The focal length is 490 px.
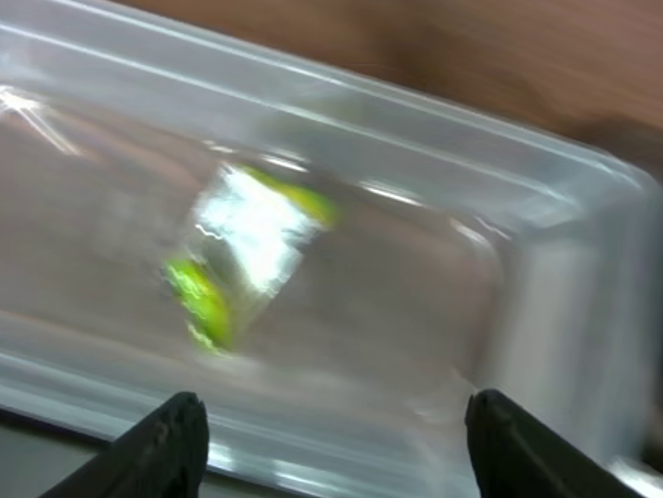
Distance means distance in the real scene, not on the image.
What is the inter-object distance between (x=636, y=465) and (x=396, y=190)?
19.0 centimetres

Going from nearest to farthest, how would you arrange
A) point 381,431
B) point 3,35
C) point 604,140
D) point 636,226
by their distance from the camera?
1. point 636,226
2. point 3,35
3. point 381,431
4. point 604,140

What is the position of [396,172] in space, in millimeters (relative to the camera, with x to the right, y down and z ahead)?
(33, -39, 249)

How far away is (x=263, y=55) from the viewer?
16.9cm

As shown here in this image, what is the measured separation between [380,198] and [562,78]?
13.1cm

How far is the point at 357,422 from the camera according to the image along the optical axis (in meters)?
0.250

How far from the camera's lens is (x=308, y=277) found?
10.09 inches

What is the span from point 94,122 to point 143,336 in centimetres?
11.6

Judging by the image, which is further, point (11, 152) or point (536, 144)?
point (11, 152)

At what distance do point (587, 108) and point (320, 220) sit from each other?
0.554 ft

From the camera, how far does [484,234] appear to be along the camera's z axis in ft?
0.868

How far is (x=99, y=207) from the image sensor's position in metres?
0.253

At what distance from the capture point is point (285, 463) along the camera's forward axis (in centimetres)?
24.5

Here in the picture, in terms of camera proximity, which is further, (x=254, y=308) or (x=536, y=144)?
(x=254, y=308)

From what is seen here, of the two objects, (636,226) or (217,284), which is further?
(217,284)

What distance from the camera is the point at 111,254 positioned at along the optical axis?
25.1 cm

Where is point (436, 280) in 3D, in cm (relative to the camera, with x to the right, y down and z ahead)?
(5.5, 1.6, 26.1)

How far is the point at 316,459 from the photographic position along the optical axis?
0.808 ft

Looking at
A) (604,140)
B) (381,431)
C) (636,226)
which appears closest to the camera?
(636,226)

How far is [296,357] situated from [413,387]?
0.062 metres

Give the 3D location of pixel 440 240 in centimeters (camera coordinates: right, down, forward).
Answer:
(5.8, -0.5, 26.3)

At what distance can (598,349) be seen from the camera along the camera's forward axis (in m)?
0.175
